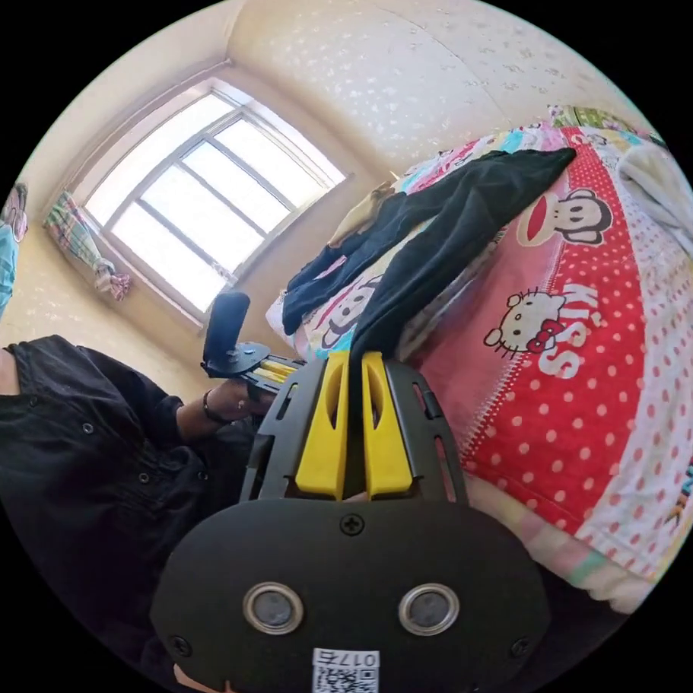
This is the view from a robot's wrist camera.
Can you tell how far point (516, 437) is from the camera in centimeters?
11 centimeters
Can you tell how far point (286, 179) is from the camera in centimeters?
163 centimeters
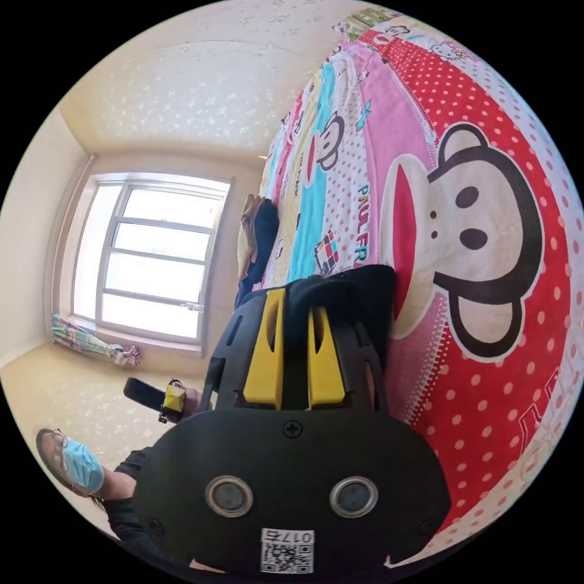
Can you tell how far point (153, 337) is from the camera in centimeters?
139 centimeters
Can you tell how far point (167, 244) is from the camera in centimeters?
144 centimeters
